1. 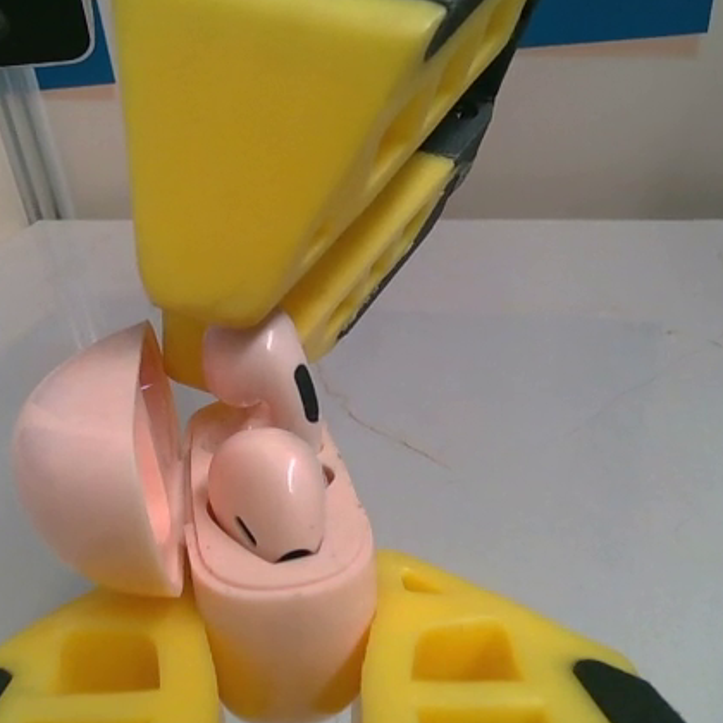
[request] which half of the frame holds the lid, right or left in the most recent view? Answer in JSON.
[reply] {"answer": "left"}
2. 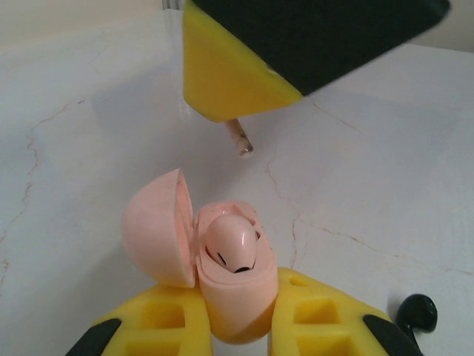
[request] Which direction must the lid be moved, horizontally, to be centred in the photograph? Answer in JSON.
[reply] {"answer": "right"}
